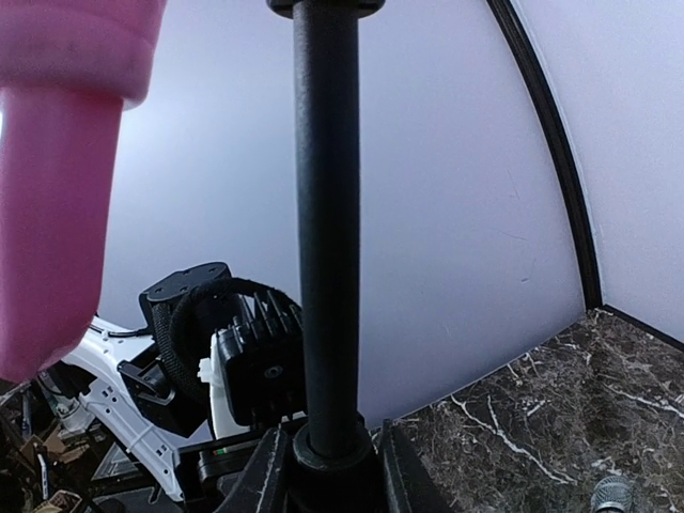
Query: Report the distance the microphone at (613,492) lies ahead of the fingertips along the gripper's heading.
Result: 55 millimetres.
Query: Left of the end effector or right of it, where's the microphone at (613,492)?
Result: Right.
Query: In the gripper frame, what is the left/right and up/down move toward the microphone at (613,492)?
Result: Right 289 millimetres, then down 235 millimetres.
